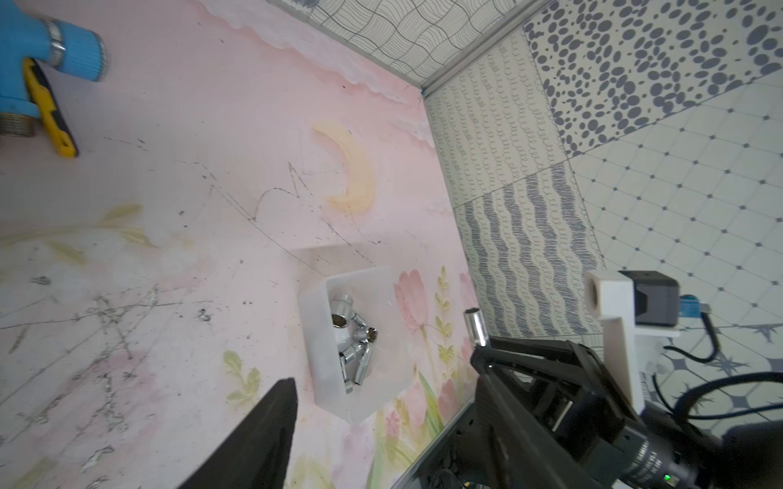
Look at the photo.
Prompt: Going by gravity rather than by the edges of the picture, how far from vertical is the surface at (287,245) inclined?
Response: Around 90 degrees

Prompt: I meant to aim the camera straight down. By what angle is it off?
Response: Around 50 degrees

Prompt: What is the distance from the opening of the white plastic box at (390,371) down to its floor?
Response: Around 7 centimetres

